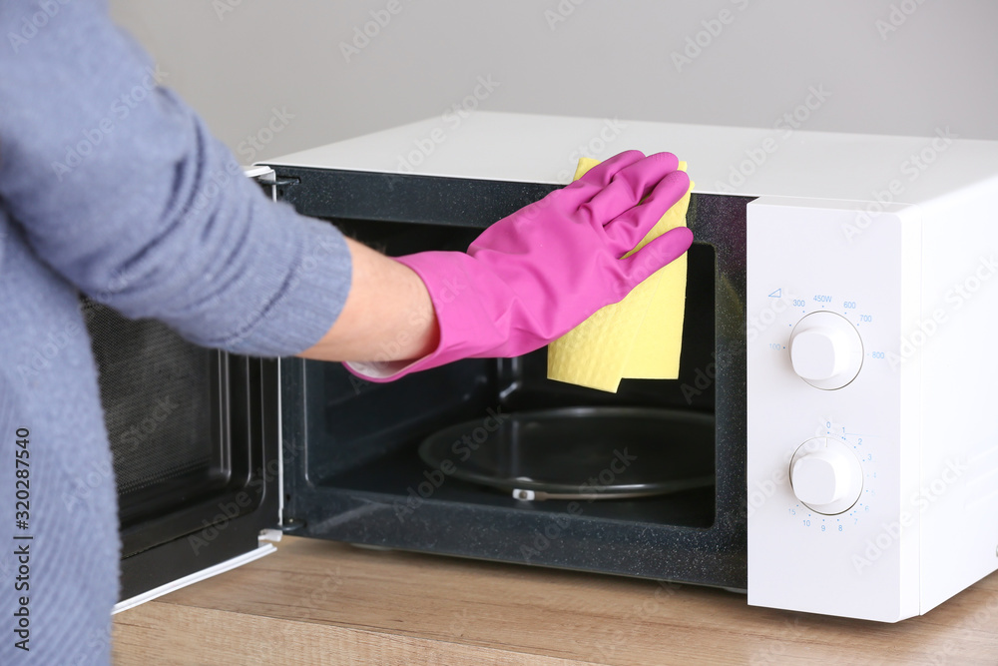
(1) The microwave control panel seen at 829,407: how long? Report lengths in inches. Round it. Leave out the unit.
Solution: 10
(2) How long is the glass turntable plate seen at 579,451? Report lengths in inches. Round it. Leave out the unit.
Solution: 9
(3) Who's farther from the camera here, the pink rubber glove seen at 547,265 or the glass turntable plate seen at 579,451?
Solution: glass turntable plate
